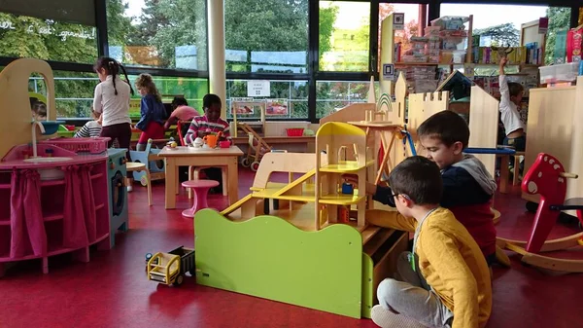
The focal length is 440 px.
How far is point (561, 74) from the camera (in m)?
3.985
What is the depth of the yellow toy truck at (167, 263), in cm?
240.8
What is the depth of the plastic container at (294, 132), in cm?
710.9
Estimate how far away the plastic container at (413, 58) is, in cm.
634.0
